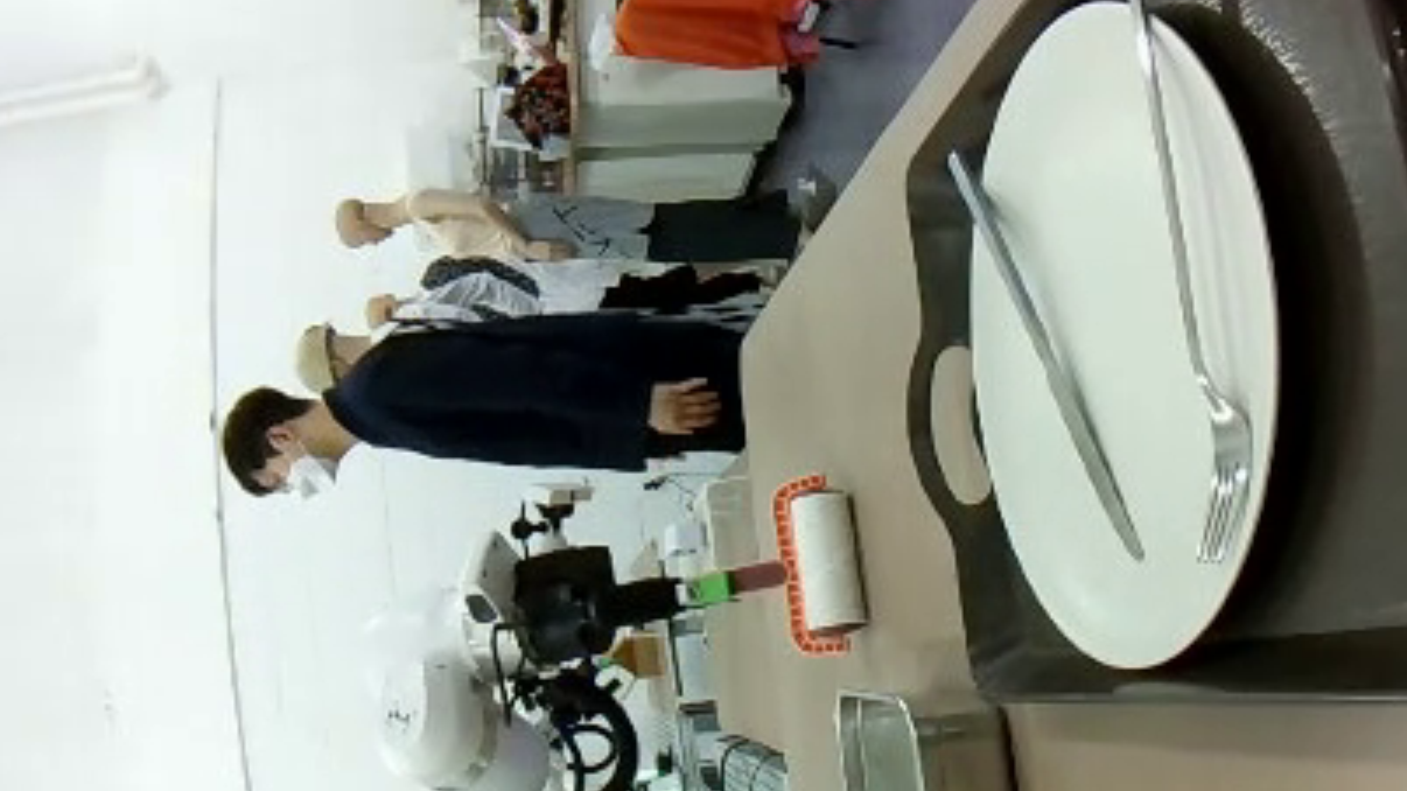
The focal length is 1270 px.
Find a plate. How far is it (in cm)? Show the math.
Position in the image: (1125, 334)
Opposite edges: (1109, 1), (1139, 665)
Size in pixels = √((1139 - 1109)² + (665 - 1)²) = 665 px
Real size ≈ 25.6 cm
Depth = focal length × real size / size in pixels = 1270 × 25.6 / 665 = 48.9 cm
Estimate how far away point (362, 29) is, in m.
4.163
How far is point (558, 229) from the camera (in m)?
4.234
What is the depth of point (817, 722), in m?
1.152
